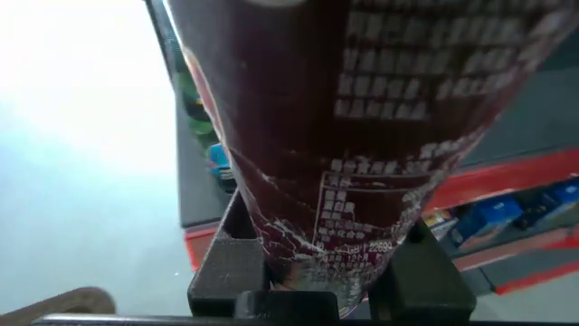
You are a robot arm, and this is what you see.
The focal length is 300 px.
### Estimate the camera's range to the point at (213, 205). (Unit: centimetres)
28.6

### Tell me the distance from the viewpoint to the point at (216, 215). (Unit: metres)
0.281

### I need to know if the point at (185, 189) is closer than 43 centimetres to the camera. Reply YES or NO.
YES

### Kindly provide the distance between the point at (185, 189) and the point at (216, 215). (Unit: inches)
1.8

